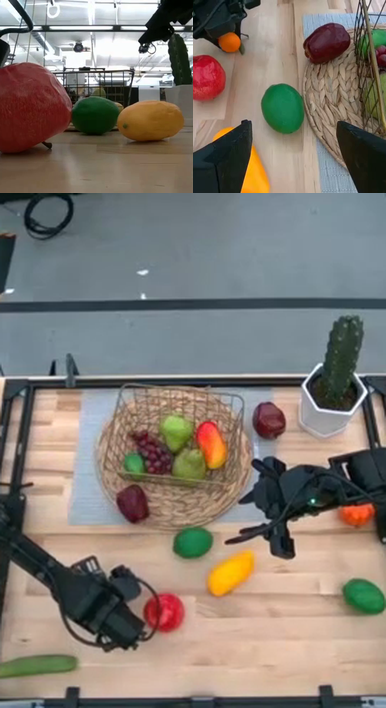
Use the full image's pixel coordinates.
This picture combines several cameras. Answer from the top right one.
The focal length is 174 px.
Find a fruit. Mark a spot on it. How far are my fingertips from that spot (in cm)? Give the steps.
Where the fingertips would meet: pixel (297, 127), depth ≈ 10.9 cm
Fruit: pixel (229, 41), depth ≈ 35.6 cm
Forward = object depth − fingertip depth = 35.6 − 10.9 = 24.7 cm
Right of the fingertips ≈ -11.6 cm
Down from the fingertips ≈ -13.4 cm
Straight-line distance = √(forward² + right² + down²) = √(24.7² + (-11.6)² + (-13.4)²) = 30.4 cm
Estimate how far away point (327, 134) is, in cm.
28.3
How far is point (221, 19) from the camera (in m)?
0.274
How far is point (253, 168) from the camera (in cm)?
22.7
